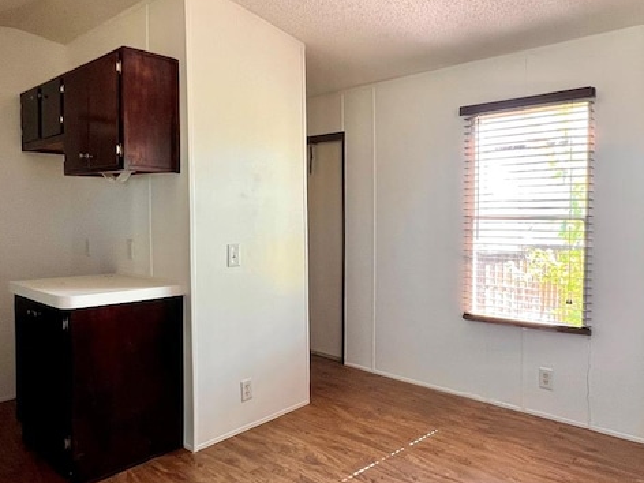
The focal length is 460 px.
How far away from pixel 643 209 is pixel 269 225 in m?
2.21

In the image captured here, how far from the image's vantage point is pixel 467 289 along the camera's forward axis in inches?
129

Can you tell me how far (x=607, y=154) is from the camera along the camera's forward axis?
2.64m

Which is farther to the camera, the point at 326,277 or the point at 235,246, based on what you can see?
the point at 326,277

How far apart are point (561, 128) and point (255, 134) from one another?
1.90m

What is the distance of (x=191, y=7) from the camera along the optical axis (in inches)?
98.6

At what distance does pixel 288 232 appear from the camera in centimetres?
314

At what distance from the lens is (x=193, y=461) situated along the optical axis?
8.33 ft

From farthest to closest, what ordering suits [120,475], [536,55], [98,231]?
[98,231], [536,55], [120,475]

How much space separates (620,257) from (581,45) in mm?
1302

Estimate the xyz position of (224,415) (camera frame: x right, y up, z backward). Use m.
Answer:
(-0.57, -1.02, -2.78)

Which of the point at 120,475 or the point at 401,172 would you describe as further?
the point at 401,172

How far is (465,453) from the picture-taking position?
99.9 inches

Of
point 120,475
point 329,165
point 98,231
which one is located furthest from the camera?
point 329,165

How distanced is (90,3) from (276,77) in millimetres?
1159

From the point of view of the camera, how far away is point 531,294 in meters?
2.94

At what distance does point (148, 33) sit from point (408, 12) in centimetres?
152

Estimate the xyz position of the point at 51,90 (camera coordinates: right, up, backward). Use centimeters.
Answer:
(-166, 93, -296)

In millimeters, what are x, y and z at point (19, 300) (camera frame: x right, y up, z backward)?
(-1694, -332, -2730)

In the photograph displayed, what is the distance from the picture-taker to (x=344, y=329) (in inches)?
164

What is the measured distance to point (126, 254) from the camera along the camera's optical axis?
3091 millimetres

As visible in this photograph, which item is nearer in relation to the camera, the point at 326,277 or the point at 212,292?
the point at 212,292

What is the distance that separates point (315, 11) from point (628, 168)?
2.03m
